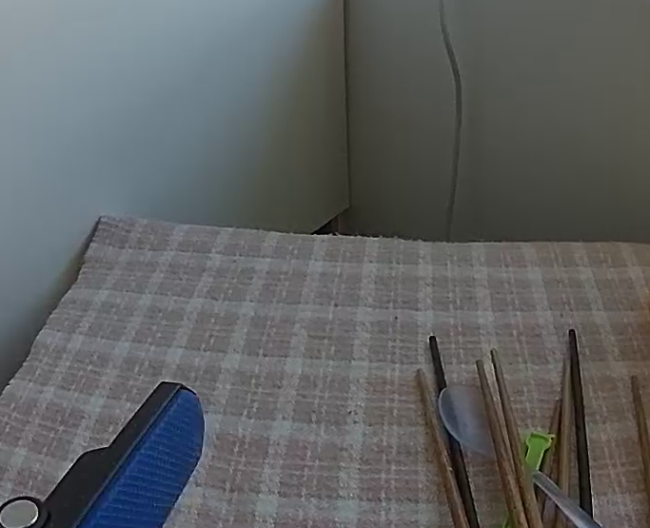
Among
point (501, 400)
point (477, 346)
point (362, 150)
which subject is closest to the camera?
point (501, 400)

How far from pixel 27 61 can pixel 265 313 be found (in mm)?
249

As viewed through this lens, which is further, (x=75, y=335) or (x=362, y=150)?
(x=362, y=150)

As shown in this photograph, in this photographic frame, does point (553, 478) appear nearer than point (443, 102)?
Yes

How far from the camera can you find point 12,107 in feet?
1.218

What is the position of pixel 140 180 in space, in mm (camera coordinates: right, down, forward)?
(-161, -69, 487)

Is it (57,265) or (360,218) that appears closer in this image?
(57,265)

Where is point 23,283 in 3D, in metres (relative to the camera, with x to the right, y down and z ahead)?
(-0.243, 0.019, 0.425)

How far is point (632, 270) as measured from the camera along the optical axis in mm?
391

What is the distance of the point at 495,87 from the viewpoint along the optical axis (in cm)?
53.3

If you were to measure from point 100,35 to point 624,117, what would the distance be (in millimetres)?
448

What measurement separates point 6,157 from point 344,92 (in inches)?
15.67

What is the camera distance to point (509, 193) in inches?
22.88

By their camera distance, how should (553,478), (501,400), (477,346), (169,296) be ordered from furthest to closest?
(169,296) → (477,346) → (501,400) → (553,478)

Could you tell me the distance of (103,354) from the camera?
36.2 cm

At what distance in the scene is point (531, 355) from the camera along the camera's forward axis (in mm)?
338

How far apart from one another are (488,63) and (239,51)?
239 millimetres

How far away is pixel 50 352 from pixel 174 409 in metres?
0.310

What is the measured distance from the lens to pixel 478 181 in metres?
0.600

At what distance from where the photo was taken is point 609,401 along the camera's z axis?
30.1cm

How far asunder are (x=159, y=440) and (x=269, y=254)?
344 millimetres

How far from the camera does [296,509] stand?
269mm

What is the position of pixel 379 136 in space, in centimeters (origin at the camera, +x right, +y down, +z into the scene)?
(6.0, -14.6, 66.0)
